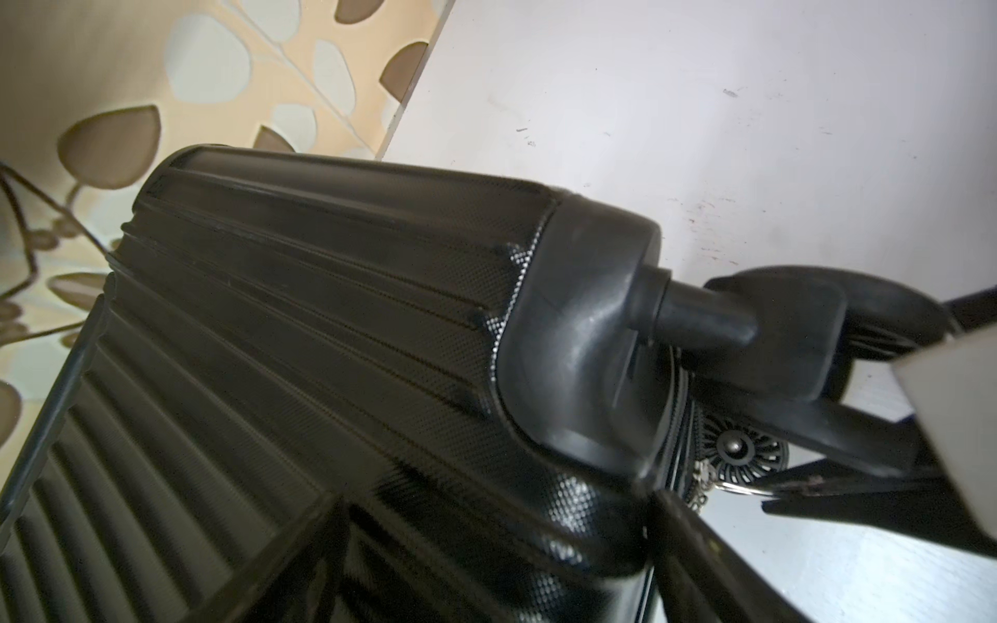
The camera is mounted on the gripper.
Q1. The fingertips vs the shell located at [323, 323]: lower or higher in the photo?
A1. lower

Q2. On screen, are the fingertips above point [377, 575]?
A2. yes

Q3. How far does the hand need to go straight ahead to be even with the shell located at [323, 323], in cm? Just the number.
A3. 4.7

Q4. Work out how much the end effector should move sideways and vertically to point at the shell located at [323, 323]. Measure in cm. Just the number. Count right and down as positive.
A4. -6.2, -2.8

